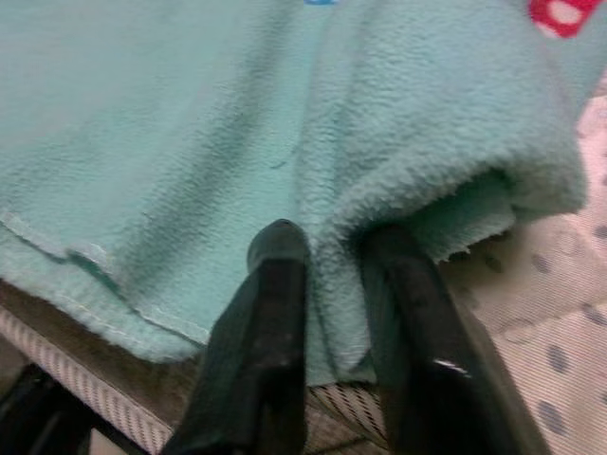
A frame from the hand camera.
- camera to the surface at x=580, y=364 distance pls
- About 10.3 cm from the camera.
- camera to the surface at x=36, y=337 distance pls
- About 17.4 cm from the camera.
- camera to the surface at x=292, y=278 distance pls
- About 7.1 cm from the camera.
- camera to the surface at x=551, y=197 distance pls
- About 8.3 cm from the camera.
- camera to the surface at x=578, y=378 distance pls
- About 10.1 cm from the camera.
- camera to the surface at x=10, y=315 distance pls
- About 17.6 cm from the camera.
